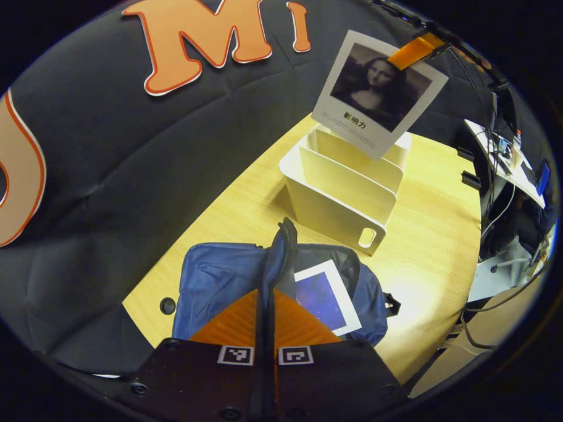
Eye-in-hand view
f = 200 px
Q: is the blue schoolbag seen at (220,277) nearer to camera compared to point (206,131)
Write 1 for yes and 0 for no.
A: 1
Q: I'd like the distance from the camera to the wooden worktop seen at (421,234). (in millimetres)
A: Somewhere near 404 millimeters.
Q: Could you figure out which of the white bookshelf seen at (341,190) and point (149,155) is farther away?
A: I'd go with the white bookshelf seen at (341,190).
Q: Roughly how far is the wooden worktop seen at (421,234) from the blue schoolbag seen at (220,277) in the actual scene, in millimetres?
A: ~473 millimeters
